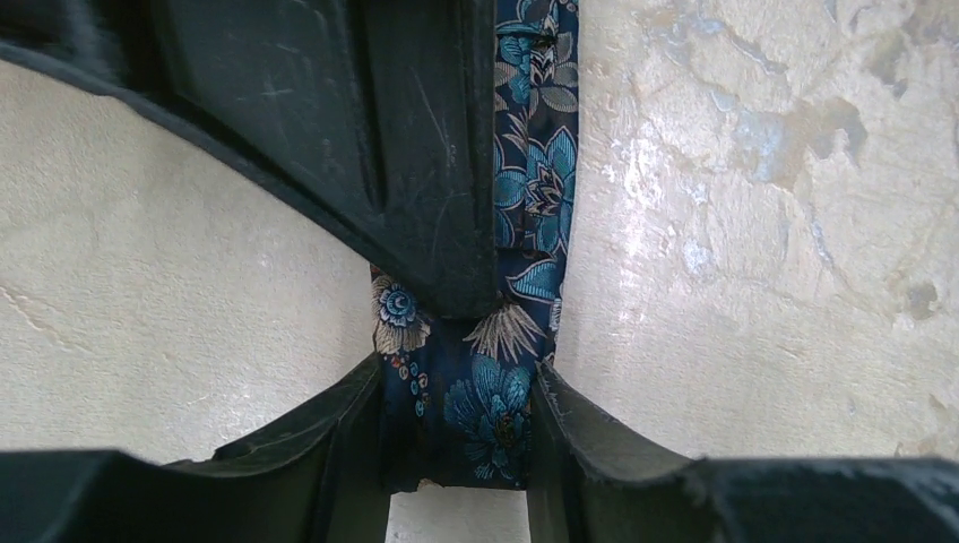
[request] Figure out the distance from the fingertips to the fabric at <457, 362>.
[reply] Approximately 40 millimetres.
